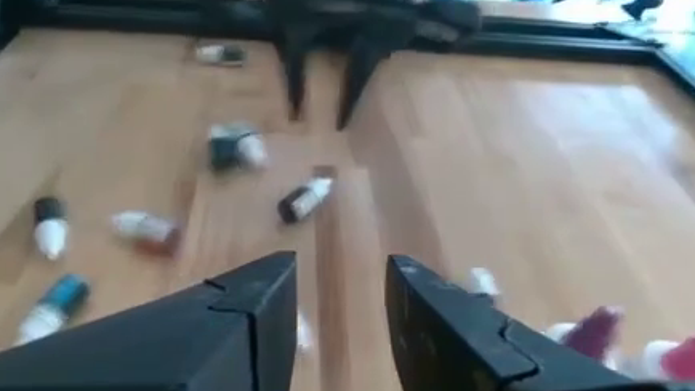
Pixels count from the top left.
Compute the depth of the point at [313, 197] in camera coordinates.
0.372 meters
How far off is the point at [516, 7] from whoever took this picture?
0.711 meters
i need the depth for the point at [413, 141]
0.466 meters
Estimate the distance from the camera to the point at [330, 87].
0.519 meters
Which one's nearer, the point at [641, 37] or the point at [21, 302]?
The point at [21, 302]
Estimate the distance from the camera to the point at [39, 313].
0.266 meters
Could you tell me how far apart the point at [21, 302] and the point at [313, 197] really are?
0.195 meters
